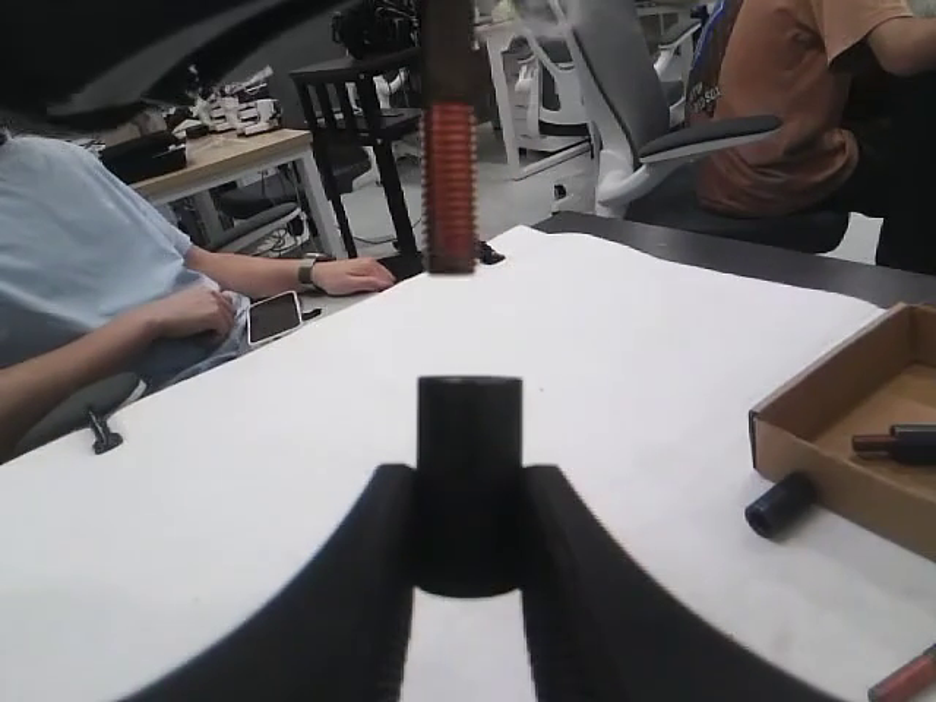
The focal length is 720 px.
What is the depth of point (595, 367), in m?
0.533
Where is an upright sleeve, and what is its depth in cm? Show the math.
Pixel: (470, 470)
Endpoints: (464, 597), (472, 376)
Span in the image = √((472 − 464)² + (597 − 376)²) = 221 px
Actual span ≈ 3.4 cm
Depth = focal length × actual span / span in the image = 720 × 3.4 / 221 = 11.1 cm
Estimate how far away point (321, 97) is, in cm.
215.4
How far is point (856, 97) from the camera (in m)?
1.438
